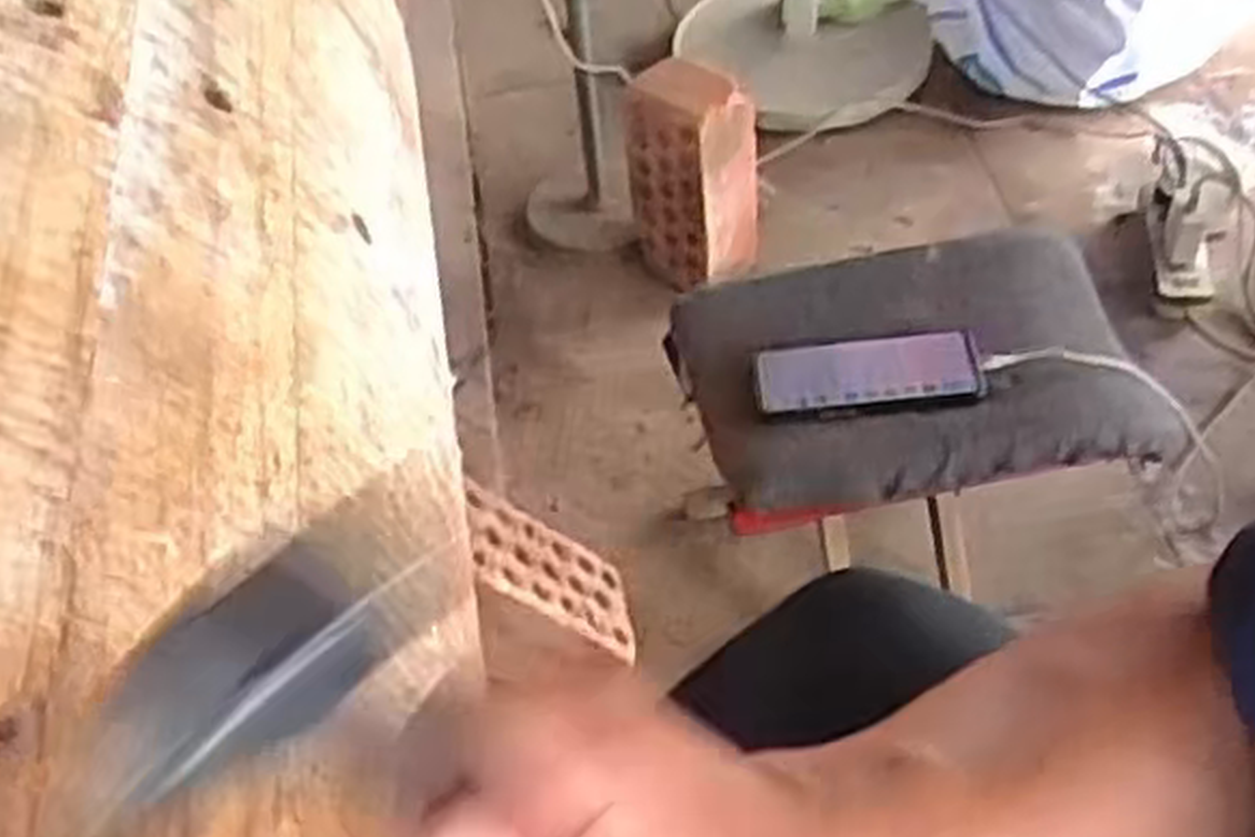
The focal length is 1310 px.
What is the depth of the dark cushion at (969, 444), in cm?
98.1
